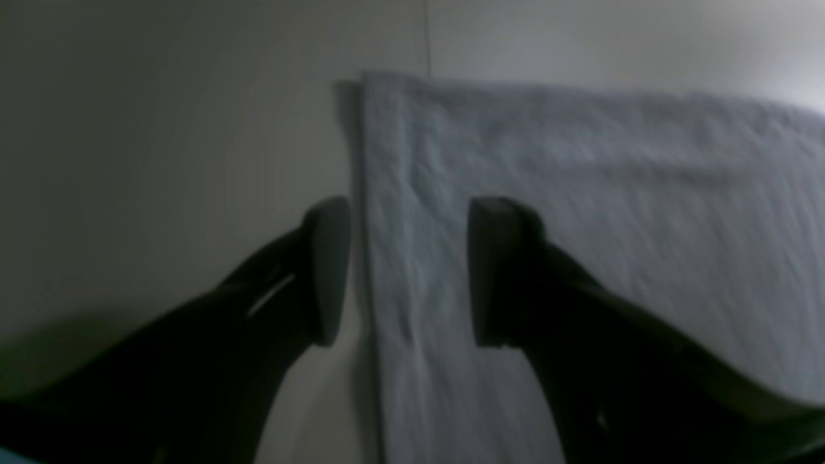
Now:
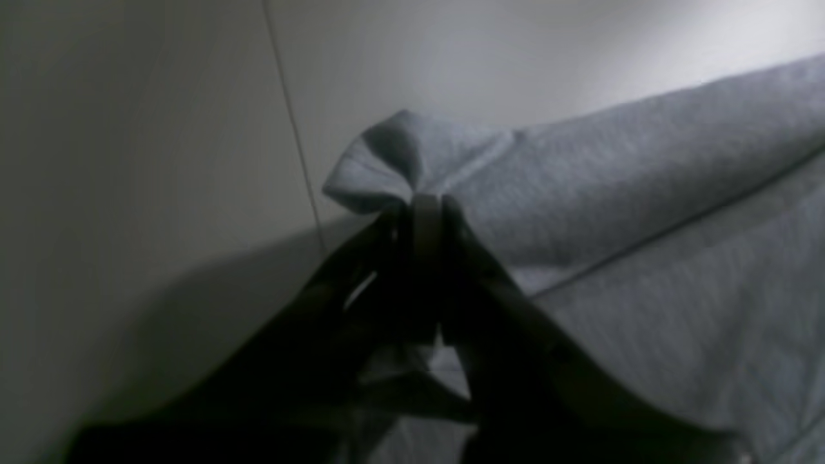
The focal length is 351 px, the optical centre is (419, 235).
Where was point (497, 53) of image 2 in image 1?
[599, 52]
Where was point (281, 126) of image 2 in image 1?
[420, 61]
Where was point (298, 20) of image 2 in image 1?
out of view
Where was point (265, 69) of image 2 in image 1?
[417, 18]
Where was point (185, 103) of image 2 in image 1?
[351, 26]
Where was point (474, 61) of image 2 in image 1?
[579, 53]
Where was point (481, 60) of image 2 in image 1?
[585, 54]
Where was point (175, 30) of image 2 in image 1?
out of view
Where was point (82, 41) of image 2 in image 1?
out of view
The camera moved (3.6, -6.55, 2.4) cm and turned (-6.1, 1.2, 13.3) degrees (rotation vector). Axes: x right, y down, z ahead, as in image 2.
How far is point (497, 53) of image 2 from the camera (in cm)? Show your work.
In image 1: (599, 52)
Lens distortion: small
With the camera's turn undone = (599, 52) rotated by (6.1, -1.2, -13.3) degrees = (548, -35)
Disparity in y = -35 - 53 = -88 px
Pixels from centre = -35 - 235 = -270 px
Depth = (focal length * move down - pixels from centre * move ahead) / disparity = (351 * (-6.55) - (-270) * 2.4) / (-88) = (-2299.05 - (-648)) / (-88) = -1651.05 / (-88) = 18.8 cm
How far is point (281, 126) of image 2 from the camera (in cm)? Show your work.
In image 1: (420, 61)
Lens distortion: small
With the camera's turn undone = (420, 61) rotated by (6.1, -1.2, -13.3) degrees = (365, 17)
Disparity in y = 17 - 126 = -109 px
Pixels from centre = 17 - 235 = -218 px
Depth = (focal length * move down - pixels from centre * move ahead) / disparity = (351 * (-6.55) - (-218) * 2.4) / (-109) = (-2299.05 - (-523.2)) / (-109) = -1775.85 / (-109) = 16.3 cm
